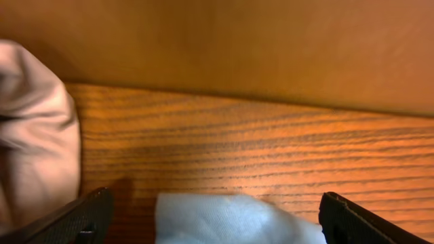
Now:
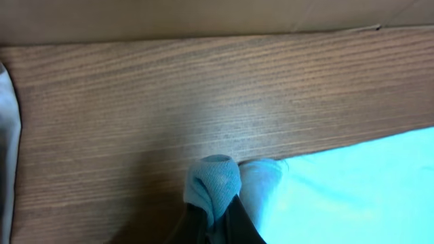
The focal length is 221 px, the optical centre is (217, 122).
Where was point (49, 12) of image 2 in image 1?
[179, 45]
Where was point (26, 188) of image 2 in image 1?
out of view
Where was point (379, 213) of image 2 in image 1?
out of view
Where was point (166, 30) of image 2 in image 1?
[323, 94]
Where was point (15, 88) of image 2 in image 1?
[80, 148]
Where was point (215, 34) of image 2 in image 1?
[380, 109]
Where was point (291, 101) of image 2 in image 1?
out of view
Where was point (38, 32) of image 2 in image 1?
[140, 71]
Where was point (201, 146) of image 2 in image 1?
out of view
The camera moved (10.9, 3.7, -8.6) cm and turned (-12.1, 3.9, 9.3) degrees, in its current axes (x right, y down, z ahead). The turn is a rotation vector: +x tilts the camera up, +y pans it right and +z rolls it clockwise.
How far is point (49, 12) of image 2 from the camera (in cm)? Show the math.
Match in image 1: (179, 45)
Lens distortion: small
With the camera's turn undone = (179, 45) rotated by (12.1, -3.9, -9.3) degrees = (141, -4)
Shift in x = 141 - 49 = 92 px
Pixels from centre = 141 - 217 = -76 px
Depth = (focal length * move right - pixels from centre * move ahead) / shift = (221 * 10.9 - (-76) * (-8.6)) / 92 = (2408.9 - 653.6) / 92 = 1755.3 / 92 = 19.1 cm
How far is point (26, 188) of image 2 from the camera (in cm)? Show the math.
Match in image 1: out of view, so can't triangulate
Depth by eye: about 20.5 cm
